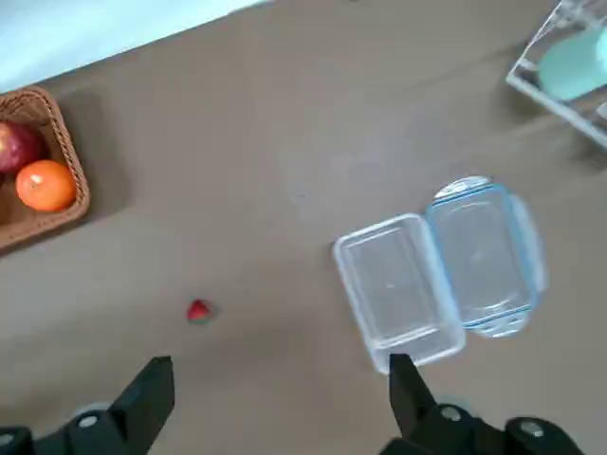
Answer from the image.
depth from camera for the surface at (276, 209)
Looks like 561 mm.

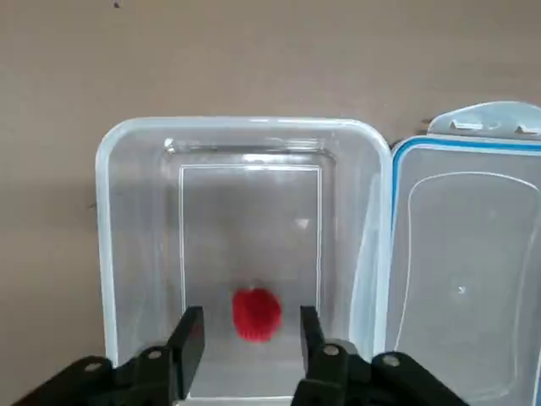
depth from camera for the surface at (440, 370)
Looks like 225 mm.

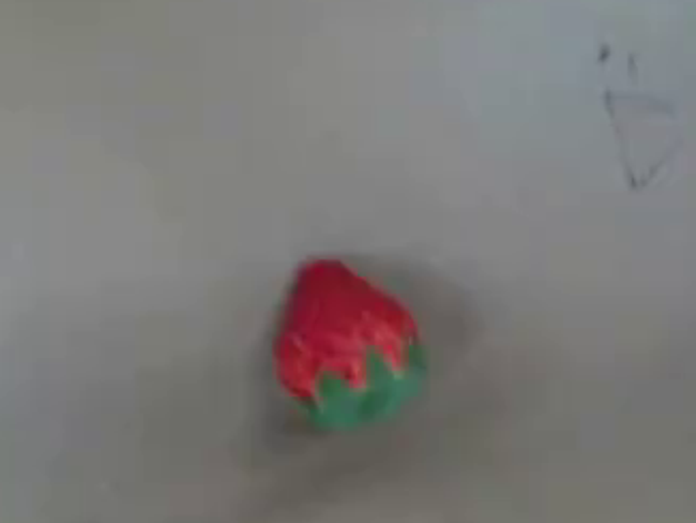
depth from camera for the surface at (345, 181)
Looks like 187 mm.

